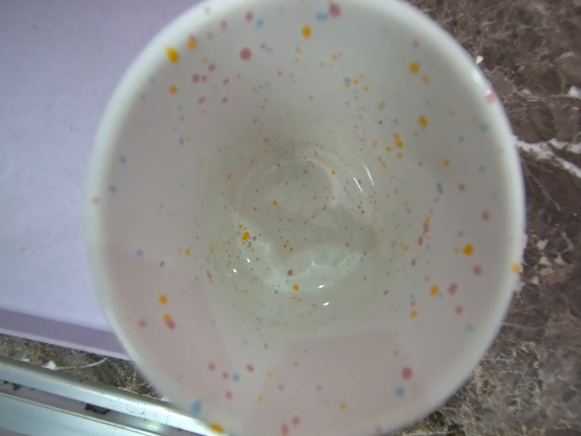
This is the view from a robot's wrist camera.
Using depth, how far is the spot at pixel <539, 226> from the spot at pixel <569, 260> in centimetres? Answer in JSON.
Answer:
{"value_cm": 3}
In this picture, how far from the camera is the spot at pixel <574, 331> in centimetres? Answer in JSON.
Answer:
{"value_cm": 15}
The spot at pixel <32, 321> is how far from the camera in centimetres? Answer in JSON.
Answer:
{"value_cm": 16}
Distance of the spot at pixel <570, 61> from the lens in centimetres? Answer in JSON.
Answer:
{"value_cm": 15}
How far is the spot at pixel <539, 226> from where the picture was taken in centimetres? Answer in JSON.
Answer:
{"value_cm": 15}
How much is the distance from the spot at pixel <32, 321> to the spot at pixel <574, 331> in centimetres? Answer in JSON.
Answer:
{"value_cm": 35}
